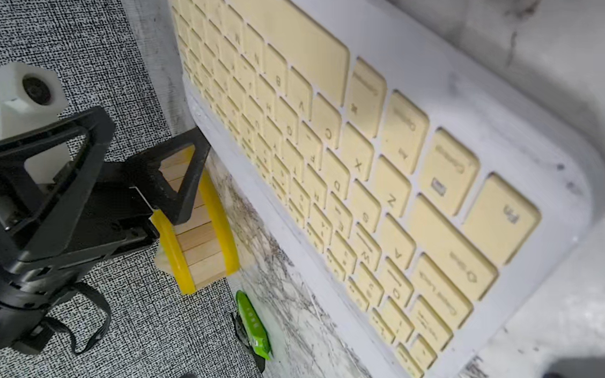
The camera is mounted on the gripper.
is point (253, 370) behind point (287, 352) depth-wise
yes
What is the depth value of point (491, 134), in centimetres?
approx. 6.6 cm
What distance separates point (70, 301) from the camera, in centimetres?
approx. 62.4 cm
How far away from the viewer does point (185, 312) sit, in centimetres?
approx. 68.4 cm
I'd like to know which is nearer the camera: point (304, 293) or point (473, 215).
point (473, 215)
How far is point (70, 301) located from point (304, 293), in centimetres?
approx. 52.8 cm
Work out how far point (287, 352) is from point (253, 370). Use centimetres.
approx. 44.1 cm
